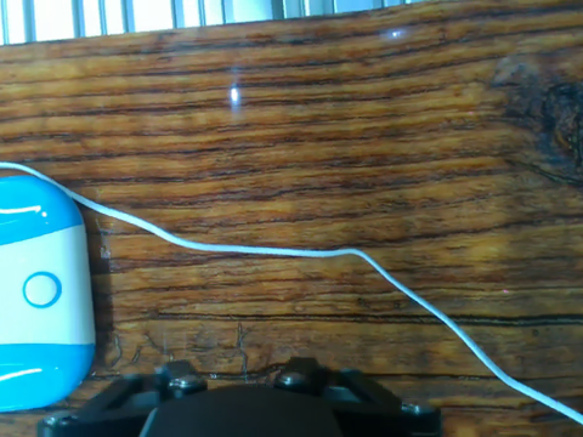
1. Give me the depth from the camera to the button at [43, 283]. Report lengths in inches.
It's roughly 15.5 inches from the lens.
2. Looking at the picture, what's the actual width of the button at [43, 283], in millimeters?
Approximately 25 millimeters.
